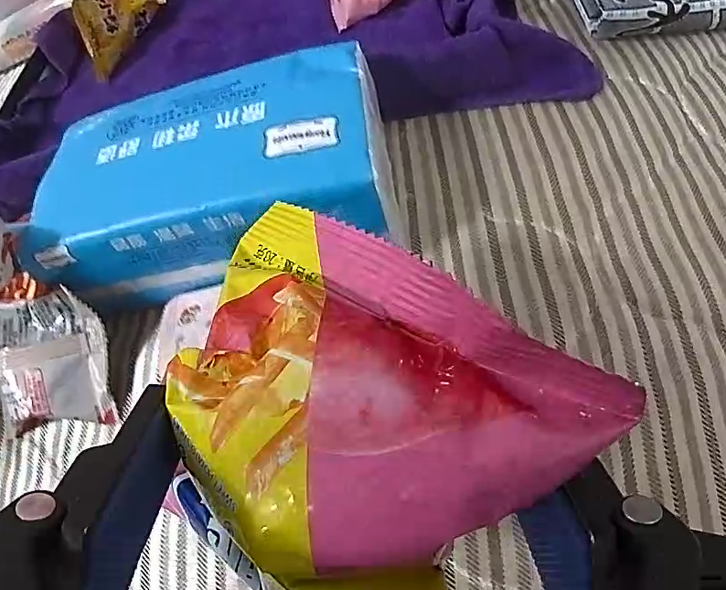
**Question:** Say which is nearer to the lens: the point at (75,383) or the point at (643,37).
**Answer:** point at (75,383)

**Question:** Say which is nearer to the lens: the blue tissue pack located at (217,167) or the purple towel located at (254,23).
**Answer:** blue tissue pack

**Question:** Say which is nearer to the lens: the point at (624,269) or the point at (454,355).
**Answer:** point at (454,355)

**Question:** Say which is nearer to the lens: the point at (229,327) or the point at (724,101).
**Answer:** point at (229,327)

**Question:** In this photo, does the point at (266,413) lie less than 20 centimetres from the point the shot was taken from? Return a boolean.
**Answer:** true

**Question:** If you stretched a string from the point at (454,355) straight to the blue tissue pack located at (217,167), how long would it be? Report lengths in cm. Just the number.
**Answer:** 13.8

